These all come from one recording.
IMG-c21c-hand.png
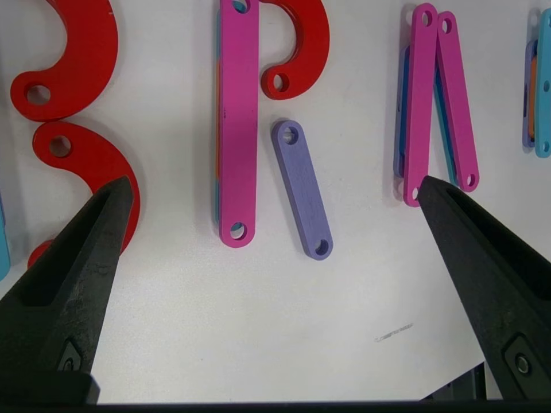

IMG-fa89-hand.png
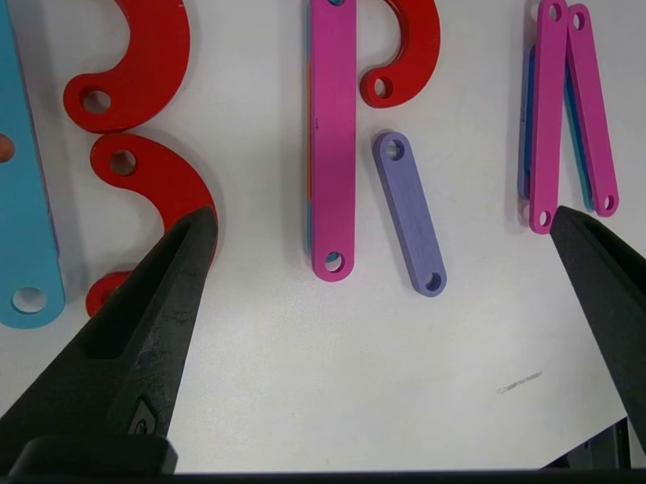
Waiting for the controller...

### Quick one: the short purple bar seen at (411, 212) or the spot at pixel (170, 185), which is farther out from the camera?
short purple bar seen at (411, 212)

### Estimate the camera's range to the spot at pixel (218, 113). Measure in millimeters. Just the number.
178

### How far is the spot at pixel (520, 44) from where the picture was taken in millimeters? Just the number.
232

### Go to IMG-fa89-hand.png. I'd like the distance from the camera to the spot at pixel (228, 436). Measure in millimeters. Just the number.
199

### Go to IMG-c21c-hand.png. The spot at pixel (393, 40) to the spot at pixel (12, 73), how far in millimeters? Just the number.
217

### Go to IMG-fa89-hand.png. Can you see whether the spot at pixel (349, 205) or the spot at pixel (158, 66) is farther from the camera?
spot at pixel (349, 205)

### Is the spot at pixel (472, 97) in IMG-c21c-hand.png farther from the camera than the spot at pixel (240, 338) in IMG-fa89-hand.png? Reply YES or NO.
YES

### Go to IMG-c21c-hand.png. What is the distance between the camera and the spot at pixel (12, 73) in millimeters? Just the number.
143

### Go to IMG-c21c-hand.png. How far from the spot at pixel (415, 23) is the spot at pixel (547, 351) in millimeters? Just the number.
220

